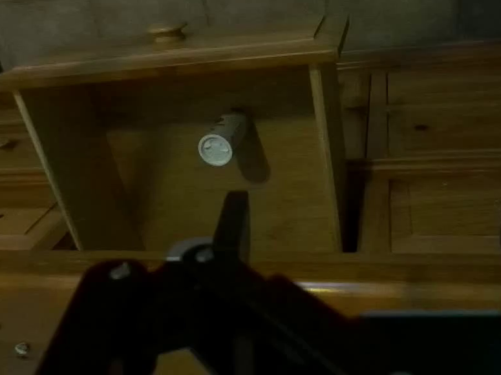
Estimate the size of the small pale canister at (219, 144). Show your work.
Actual size ≈ 7.3 cm
Edges: (205, 160), (245, 116)
Apparent size = √((245 - 205)² + (160 - 116)²) = 59 px
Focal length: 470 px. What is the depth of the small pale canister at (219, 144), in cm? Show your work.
Depth = focal length · actual size / apparent size = 470 · 7.3 / 59 = 58.2 cm
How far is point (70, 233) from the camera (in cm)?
62.5
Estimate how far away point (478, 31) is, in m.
1.089
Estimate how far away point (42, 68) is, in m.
0.493
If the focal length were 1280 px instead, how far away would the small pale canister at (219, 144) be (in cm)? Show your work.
Depth = focal length · actual size / apparent size = 1280 · 7.3 / 59 = 158.4 cm
